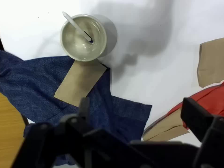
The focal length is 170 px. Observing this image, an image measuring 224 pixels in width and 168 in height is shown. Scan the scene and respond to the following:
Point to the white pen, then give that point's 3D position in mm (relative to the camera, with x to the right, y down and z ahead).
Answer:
(78, 28), at (-92, -152, 462)

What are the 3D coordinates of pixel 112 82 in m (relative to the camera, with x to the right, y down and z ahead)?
(0.001, -0.006, 0.611)

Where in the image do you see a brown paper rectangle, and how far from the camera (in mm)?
(80, 80), 573 mm

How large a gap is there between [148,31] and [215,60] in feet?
0.888

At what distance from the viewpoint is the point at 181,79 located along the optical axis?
2.095ft

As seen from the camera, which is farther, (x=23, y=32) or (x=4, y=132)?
(x=4, y=132)

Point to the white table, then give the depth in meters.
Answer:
[181,74], 0.629 meters

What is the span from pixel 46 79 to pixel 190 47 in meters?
0.488

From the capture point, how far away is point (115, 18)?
510 mm

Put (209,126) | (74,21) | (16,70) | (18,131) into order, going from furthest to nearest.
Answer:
1. (18,131)
2. (16,70)
3. (74,21)
4. (209,126)

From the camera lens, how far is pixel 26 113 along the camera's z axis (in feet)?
1.874

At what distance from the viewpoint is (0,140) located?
0.683 meters

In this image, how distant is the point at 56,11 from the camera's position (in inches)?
18.93

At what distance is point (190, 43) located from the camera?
0.575m

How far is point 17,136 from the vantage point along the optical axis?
2.240ft

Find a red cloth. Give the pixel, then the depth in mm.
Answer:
(223, 104), 643 mm

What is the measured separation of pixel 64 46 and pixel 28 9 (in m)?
0.140

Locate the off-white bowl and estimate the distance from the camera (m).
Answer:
(79, 49), 0.532 m

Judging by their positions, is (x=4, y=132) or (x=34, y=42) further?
(x=4, y=132)

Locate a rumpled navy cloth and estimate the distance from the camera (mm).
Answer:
[38,86], 558 mm

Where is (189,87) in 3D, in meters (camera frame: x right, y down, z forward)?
(0.292, 0.015, 0.663)

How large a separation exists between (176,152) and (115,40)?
48.4 cm

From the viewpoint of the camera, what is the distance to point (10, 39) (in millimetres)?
499
